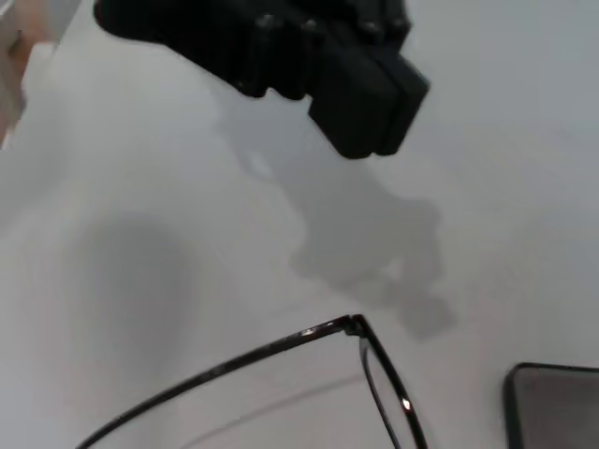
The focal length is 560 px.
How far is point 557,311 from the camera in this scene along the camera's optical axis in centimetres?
31.4

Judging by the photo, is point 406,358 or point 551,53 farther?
point 551,53

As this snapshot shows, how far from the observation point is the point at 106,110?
35.1cm

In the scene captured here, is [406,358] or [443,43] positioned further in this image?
[443,43]

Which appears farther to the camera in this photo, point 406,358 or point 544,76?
point 544,76

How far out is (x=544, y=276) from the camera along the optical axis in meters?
0.32

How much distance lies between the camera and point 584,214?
1.143 feet

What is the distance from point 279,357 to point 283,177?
0.365ft

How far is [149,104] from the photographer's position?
1.175 feet

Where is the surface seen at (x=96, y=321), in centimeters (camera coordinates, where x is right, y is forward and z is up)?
(-10.3, 28.1, -4.7)

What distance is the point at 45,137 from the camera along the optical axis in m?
0.34

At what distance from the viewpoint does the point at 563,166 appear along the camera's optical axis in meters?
0.37

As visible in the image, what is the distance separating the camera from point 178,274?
0.983ft

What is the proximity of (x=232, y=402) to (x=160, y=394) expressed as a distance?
0.111 feet

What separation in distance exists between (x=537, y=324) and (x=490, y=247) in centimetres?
4.9

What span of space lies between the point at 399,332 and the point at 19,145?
9.46 inches

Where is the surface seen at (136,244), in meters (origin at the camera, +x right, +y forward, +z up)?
(-0.091, 0.306, -0.010)

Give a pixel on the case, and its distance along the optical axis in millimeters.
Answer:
(553,407), 276 millimeters
